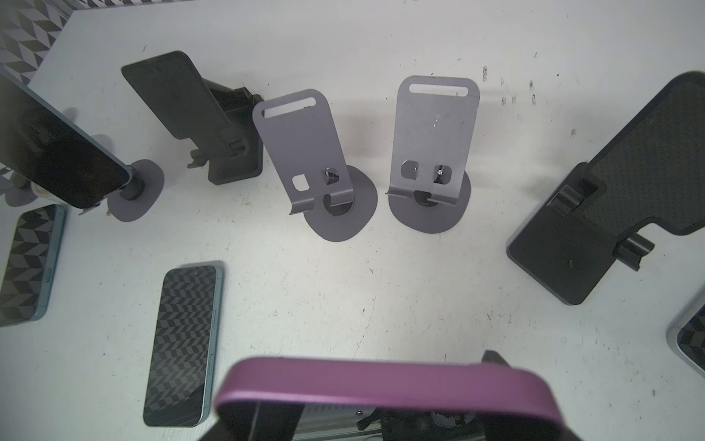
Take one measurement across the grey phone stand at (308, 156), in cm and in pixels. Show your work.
Physical size ≈ 13.9 cm
Edges: (275, 98), (353, 236)
Size in the image = √((353 - 275)² + (236 - 98)²) = 159 px
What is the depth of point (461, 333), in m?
0.220
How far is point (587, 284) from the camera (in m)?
0.206
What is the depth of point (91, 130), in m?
0.383
